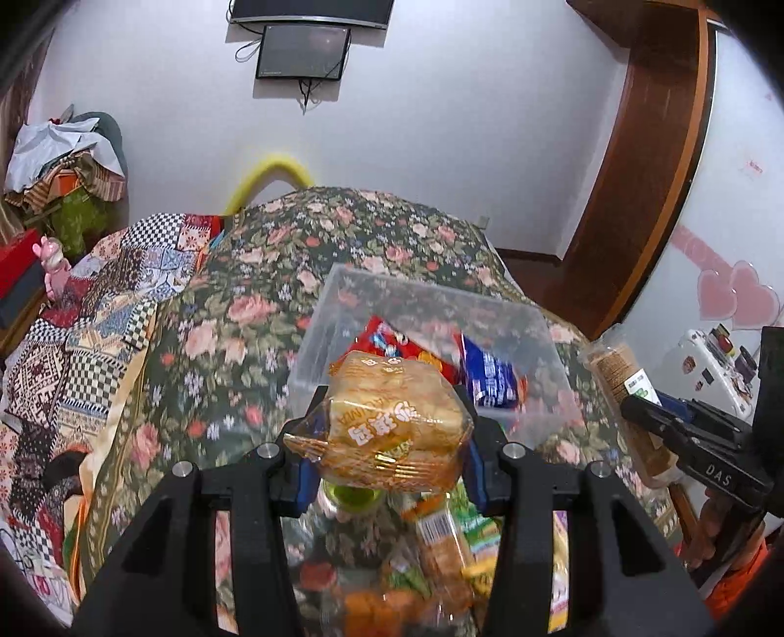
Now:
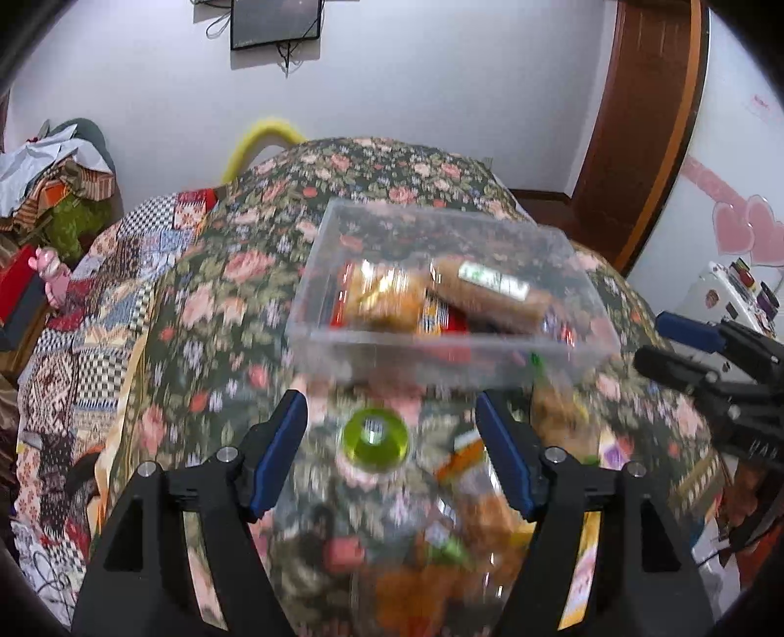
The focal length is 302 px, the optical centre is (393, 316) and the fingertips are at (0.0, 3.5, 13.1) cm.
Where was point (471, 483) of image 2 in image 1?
[432, 526]
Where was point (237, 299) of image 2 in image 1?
[239, 341]
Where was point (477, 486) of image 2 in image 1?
[437, 528]
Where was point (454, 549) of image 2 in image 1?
[414, 578]
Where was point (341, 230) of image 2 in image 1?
[339, 285]
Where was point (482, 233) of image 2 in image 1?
[468, 299]
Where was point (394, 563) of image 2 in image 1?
[361, 586]
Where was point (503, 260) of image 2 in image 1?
[484, 328]
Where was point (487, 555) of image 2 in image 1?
[442, 586]
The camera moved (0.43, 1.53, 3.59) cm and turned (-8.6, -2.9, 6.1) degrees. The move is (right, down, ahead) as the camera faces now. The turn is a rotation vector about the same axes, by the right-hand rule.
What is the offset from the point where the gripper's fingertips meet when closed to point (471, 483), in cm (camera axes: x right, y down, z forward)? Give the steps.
Same point in image 1: (432, 526)
Lens distortion: too large to triangulate
Depth ≈ 16.1 cm
Right of the camera ≈ 4.8 cm
Down from the camera ≈ 10.3 cm
Offset = (right, down, depth) - fingertips = (4.8, 10.3, 16.1) - (0.0, 3.5, 13.1) = (4.8, 6.8, 3.0) cm
Between the fingers? no
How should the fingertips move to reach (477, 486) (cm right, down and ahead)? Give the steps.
Same point in image 1: (437, 528)
Lens distortion: too large to triangulate
Depth ≈ 15.7 cm
Right of the camera ≈ 5.1 cm
Down from the camera ≈ 10.3 cm
Offset = (right, down, depth) - fingertips = (5.1, 10.3, 15.7) - (0.0, 3.5, 13.1) = (5.1, 6.8, 2.6) cm
Between the fingers? no
